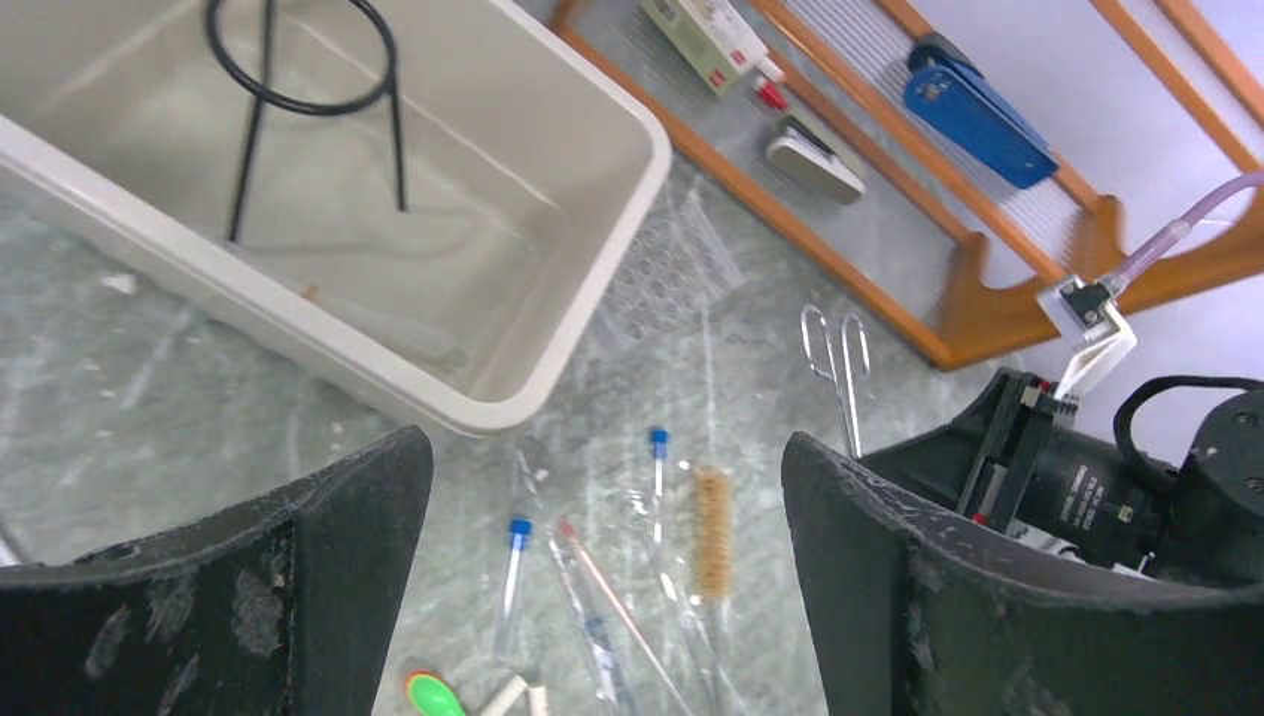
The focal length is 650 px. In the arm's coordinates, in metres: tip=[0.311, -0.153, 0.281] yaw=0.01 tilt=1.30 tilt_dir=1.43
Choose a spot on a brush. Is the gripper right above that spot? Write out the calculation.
Brush: pixel (713, 563)
Where the gripper would land: (400, 542)
Gap right in the image ≈ 0.218 m
Gap up in the image ≈ -0.002 m
Image right, in the arm's axes = (cos(yaw), sin(yaw)) = (cos(0.01), sin(0.01)) = (1.000, 0.010)
Image up, in the arm's axes = (-sin(yaw), cos(yaw)) = (-0.010, 1.000)
Move = gap right × image right + gap up × image up = 0.218 × (1.000, 0.010) + (-0.002) × (-0.010, 1.000) = (0.218, 0.000) m
Goal = tip + move = (0.311, -0.153) + (0.218, 0.000) = (0.529, -0.153) m
Length of the move = √(0.218² + 0.000²) = 0.218 m
Lined up (within 0.02 m)? 0.218 ≥ 0.02, so no
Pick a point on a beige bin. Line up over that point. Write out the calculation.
Beige bin: pixel (428, 305)
Where the gripper would land: (400, 542)
Gap right in the image ≈ -0.004 m
Gap up in the image ≈ 0.149 m
Image right, in the arm's axes = (cos(yaw), sin(yaw)) = (cos(0.01), sin(0.01)) = (1.000, 0.010)
Image up, in the arm's axes = (-sin(yaw), cos(yaw)) = (-0.010, 1.000)
Move = gap right × image right + gap up × image up = -0.004 × (1.000, 0.010) + 0.149 × (-0.010, 1.000) = (-0.005, 0.149) m
Goal = tip + move = (0.311, -0.153) + (-0.005, 0.149) = (0.306, -0.004) m
Length of the move = √((-0.005)² + 0.149²) = 0.149 m
Lined up before moving (within 0.02 m)? 0.149 ≥ 0.02, so no
